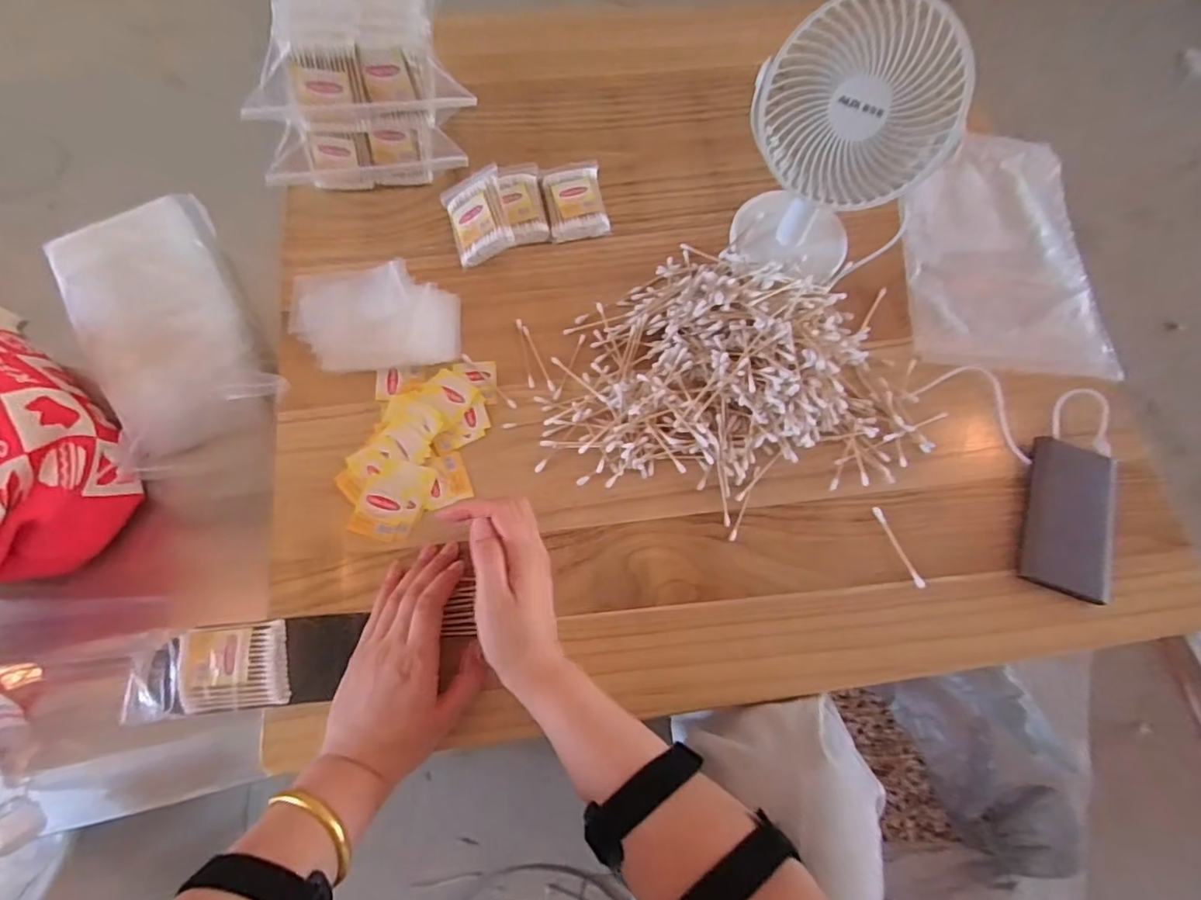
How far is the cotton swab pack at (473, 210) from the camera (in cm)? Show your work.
Endpoints: (467, 177), (492, 257)
Actual size ≈ 8.1 cm
Size in the image = √((492 - 467)² + (257 - 177)²) = 84 px
Focal length ≈ 580 px
Distance from the camera = focal length × actual size / size in the image = 580 × 8.1 / 84 = 55.9 cm
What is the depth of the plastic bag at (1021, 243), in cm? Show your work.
Endpoints: (1008, 137), (1009, 371)
Actual size ≈ 24.2 cm
Size in the image = √((1009 - 1008)² + (371 - 137)²) = 234 px
Distance from the camera = focal length × actual size / size in the image = 580 × 24.2 / 234 = 60.0 cm
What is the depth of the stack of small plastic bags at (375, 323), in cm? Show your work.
Endpoints: (290, 324), (460, 308)
Actual size ≈ 15.3 cm
Size in the image = √((460 - 290)² + (324 - 308)²) = 171 px
Distance from the camera = focal length × actual size / size in the image = 580 × 15.3 / 171 = 51.9 cm
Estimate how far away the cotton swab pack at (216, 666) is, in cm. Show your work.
Endpoints: (127, 683), (286, 661)
Actual size ≈ 12.0 cm
Size in the image = √((286 - 127)² + (683 - 661)²) = 161 px
Distance from the camera = focal length × actual size / size in the image = 580 × 12.0 / 161 = 43.2 cm
